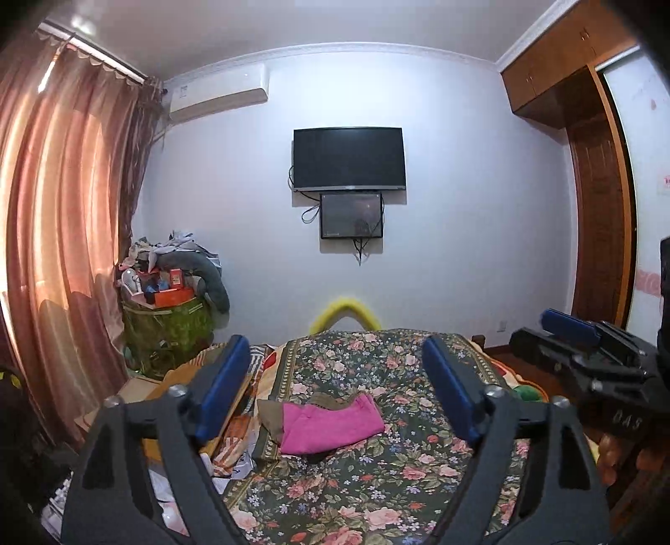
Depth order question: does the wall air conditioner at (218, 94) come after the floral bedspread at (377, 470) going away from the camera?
yes
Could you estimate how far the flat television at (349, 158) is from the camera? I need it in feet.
5.1
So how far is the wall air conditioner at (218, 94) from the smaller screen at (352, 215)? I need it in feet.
4.5
